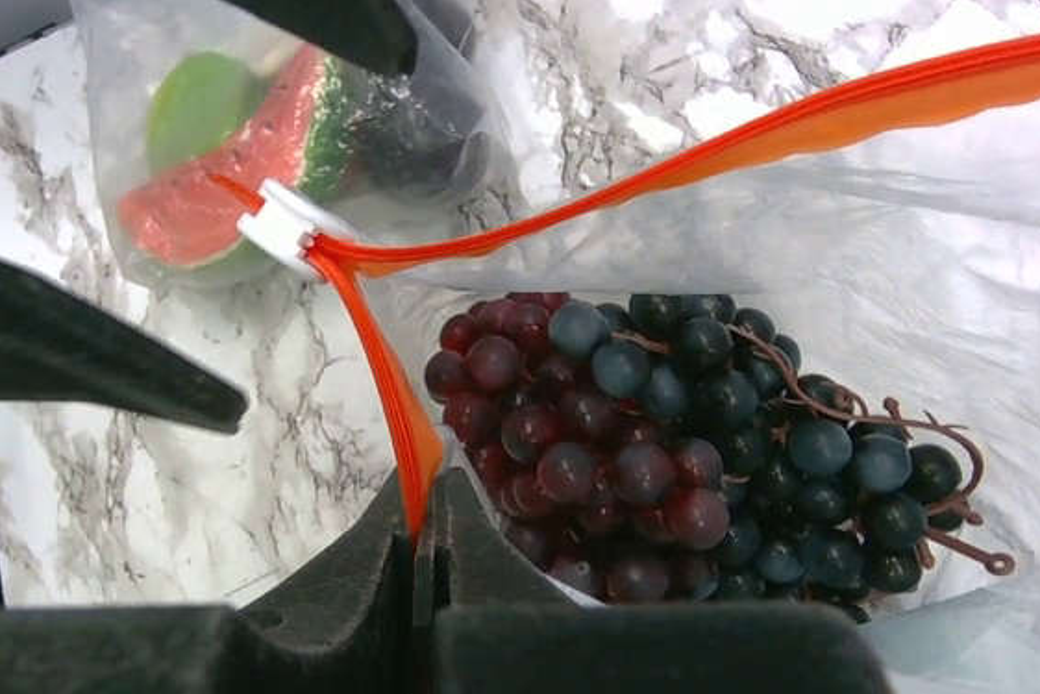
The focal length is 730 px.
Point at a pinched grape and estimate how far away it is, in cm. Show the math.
Pixel: (491, 359)
Opposite edges: (474, 345), (513, 384)
Size in pixels = √((513 - 474)² + (384 - 345)²) = 55 px
Real size ≈ 1.7 cm
Distance = focal length · real size / size in pixels = 730 · 1.7 / 55 = 22.6 cm
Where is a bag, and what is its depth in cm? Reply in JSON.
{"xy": [204, 95], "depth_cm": 37.5}
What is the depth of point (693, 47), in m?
0.391
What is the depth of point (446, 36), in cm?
34.9
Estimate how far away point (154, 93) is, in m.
0.396
